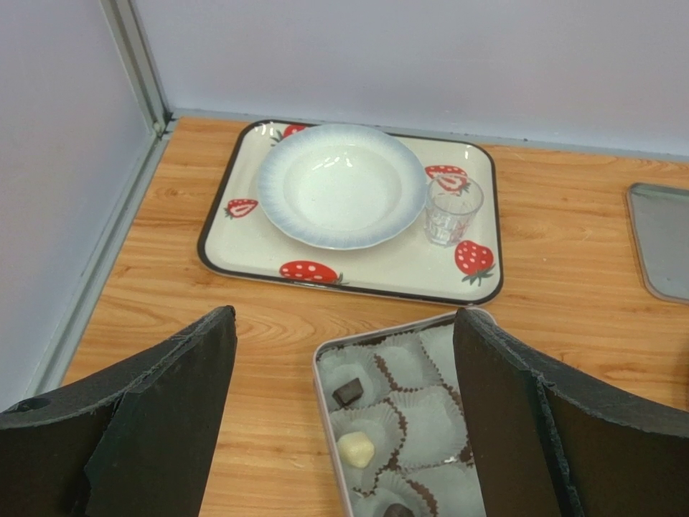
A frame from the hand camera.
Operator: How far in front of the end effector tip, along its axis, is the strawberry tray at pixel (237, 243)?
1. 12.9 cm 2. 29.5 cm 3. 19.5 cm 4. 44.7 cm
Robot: 2.
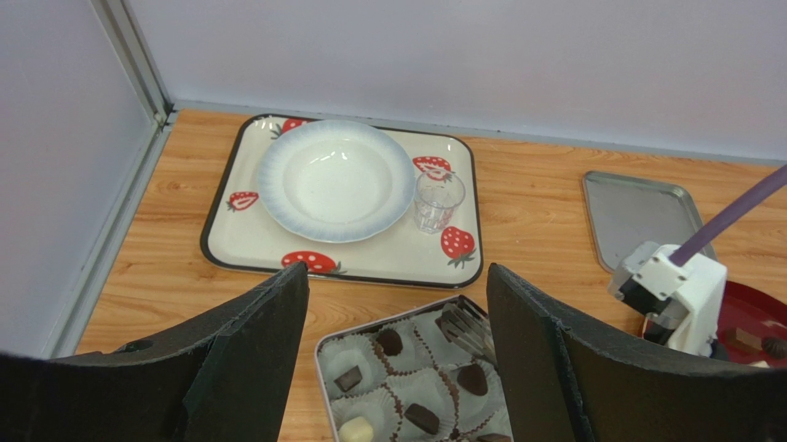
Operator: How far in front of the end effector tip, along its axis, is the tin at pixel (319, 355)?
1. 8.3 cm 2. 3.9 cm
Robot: 1.
